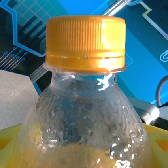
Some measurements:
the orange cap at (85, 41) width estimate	0.025 metres
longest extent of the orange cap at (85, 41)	0.039 metres
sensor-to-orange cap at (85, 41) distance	0.066 metres
